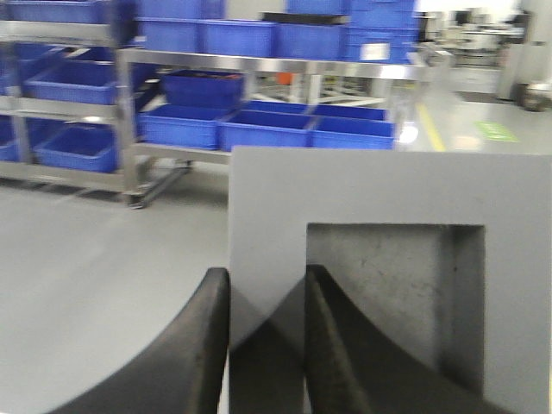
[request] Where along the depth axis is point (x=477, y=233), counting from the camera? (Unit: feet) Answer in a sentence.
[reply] Looking through the camera, point (x=477, y=233) is about 0.4 ft away.
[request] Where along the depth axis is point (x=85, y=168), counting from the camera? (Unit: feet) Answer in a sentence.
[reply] Looking through the camera, point (x=85, y=168) is about 8.3 ft away.
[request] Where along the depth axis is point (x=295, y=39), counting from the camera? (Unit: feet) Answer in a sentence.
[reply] Looking through the camera, point (x=295, y=39) is about 6.8 ft away.
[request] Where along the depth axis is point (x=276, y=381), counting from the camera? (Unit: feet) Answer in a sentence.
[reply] Looking through the camera, point (x=276, y=381) is about 0.4 ft away.
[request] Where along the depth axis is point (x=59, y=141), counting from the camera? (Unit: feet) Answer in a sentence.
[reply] Looking through the camera, point (x=59, y=141) is about 8.8 ft away.
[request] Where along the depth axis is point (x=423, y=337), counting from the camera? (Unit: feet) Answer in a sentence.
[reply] Looking through the camera, point (x=423, y=337) is about 0.4 ft away.
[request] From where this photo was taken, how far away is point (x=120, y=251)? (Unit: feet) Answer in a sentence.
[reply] From the lens, point (x=120, y=251) is about 6.8 ft away.
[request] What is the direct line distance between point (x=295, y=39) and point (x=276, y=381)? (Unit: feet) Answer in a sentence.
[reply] The 3D distance between point (x=295, y=39) and point (x=276, y=381) comes to 7.0 ft.
